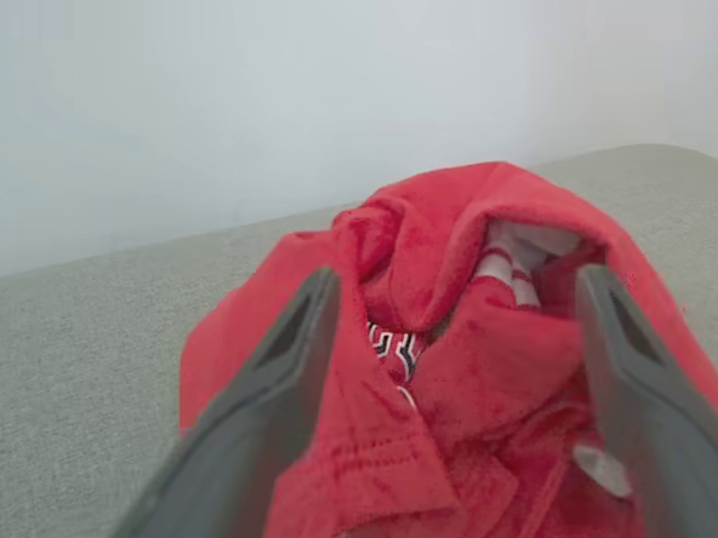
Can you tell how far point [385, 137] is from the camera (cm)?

Measured from the camera, point [385, 137] is 64.8 centimetres away.

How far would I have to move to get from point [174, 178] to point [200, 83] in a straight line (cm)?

The actual distance between point [174, 178] and point [200, 83] is close to 9.2 centimetres.

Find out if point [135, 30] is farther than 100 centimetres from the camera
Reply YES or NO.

NO

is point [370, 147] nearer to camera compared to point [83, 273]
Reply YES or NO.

NO

